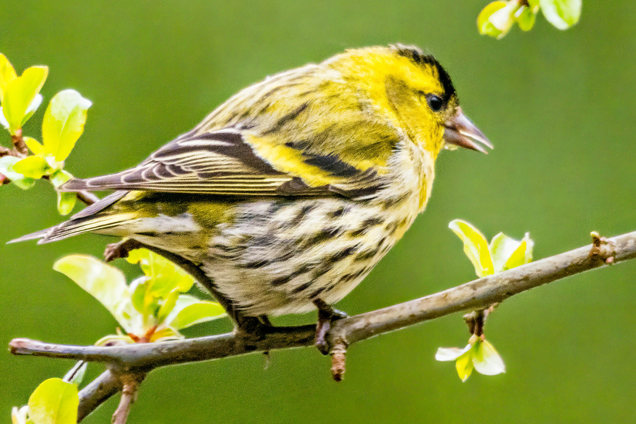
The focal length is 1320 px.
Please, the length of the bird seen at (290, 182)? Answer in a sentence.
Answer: Lengthwise, the bird seen at (290, 182) comes in at around 117 millimeters.
